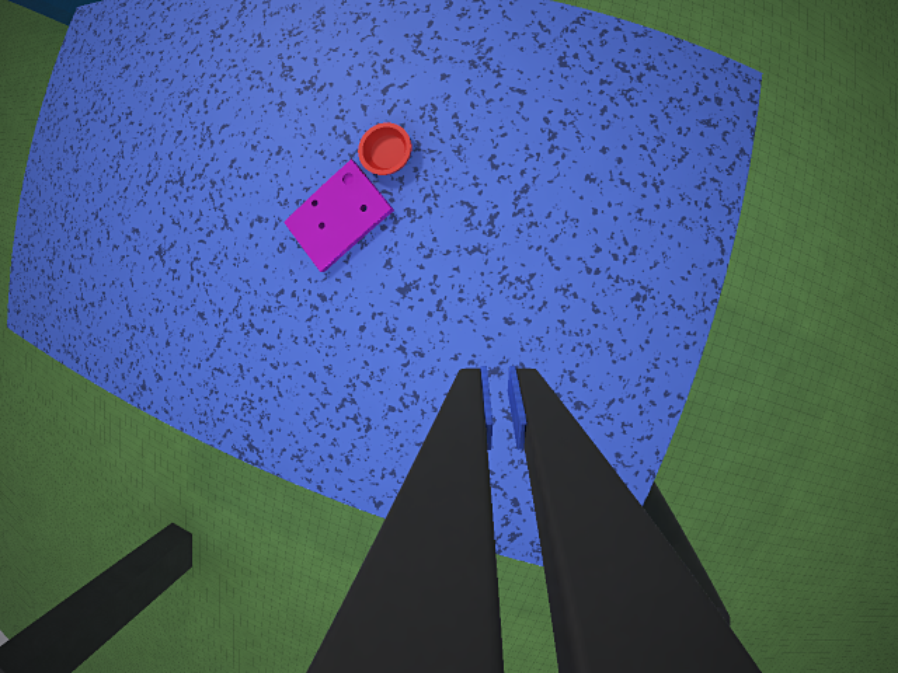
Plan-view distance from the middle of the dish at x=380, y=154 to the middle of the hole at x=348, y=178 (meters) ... 0.048
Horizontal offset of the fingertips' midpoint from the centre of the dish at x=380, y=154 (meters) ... 0.197
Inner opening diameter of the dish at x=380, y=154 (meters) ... 0.045
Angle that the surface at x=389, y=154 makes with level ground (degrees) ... 0
